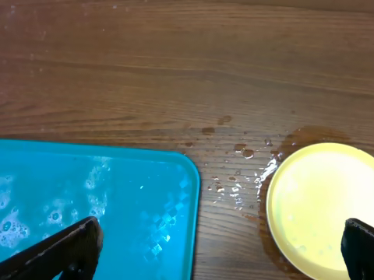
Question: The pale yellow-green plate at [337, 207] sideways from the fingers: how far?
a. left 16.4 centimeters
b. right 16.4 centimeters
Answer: b

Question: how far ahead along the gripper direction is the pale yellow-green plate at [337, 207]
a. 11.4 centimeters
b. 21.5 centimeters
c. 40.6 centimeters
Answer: b

